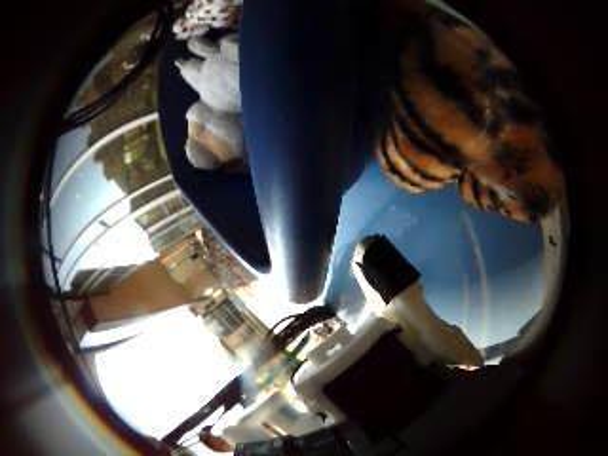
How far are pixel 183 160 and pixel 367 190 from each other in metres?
0.23

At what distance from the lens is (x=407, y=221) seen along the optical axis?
93 millimetres

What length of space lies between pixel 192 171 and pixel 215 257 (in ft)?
20.09

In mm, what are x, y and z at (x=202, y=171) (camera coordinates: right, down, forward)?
(-121, -63, 145)

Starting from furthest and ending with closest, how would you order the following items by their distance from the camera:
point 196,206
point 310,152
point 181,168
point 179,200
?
point 179,200
point 181,168
point 196,206
point 310,152

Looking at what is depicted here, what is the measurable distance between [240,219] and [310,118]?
0.07 m

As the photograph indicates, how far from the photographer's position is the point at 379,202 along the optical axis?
103 millimetres

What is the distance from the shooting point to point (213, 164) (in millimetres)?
107

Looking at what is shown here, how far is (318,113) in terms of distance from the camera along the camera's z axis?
0.045 ft

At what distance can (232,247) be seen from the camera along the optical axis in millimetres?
65

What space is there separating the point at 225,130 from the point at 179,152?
5.06 inches

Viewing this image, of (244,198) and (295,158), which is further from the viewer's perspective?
(244,198)

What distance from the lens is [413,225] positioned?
9.1cm

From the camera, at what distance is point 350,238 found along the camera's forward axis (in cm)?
13.8

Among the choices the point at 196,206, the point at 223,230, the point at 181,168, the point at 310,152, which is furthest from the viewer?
the point at 181,168

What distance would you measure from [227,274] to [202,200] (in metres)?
6.44

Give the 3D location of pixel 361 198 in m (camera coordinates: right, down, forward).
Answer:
(0.047, -0.021, 0.111)

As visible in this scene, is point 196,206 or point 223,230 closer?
point 223,230

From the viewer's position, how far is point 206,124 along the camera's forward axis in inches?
3.22

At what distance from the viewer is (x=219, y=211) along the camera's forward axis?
0.09 metres

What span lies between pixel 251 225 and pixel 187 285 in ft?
18.93

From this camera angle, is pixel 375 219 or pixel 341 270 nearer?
pixel 375 219

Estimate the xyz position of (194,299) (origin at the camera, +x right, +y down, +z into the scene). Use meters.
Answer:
(-3.731, 2.568, 3.860)
